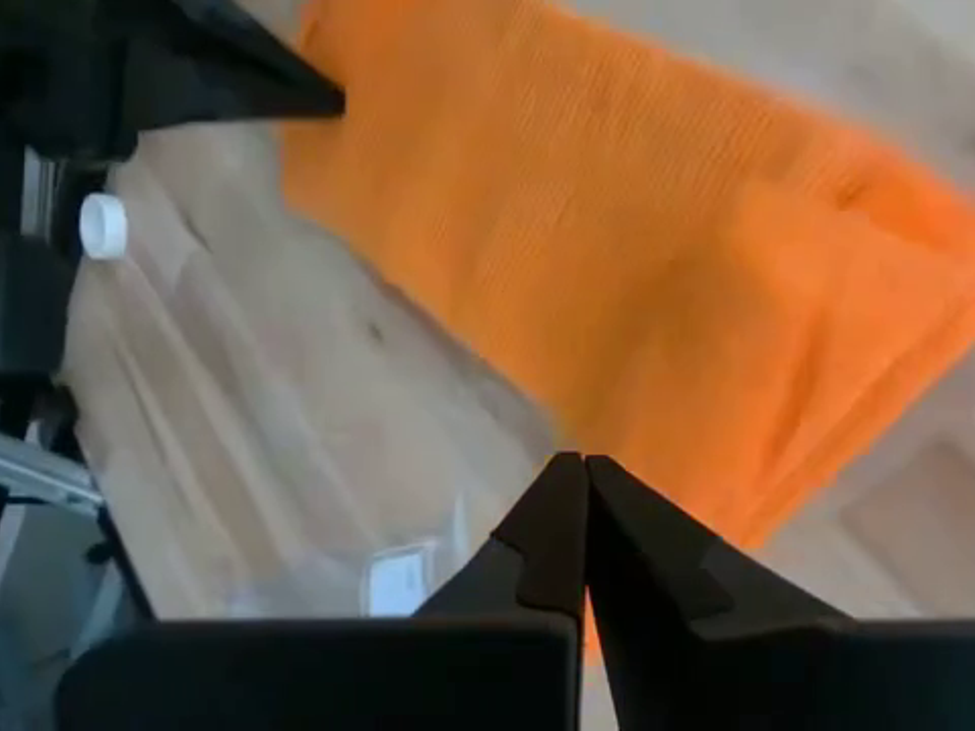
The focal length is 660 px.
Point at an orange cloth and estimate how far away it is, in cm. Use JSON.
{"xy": [718, 275], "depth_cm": 15.4}
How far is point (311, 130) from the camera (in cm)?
24.4
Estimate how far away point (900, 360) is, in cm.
13.3
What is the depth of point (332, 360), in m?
0.25
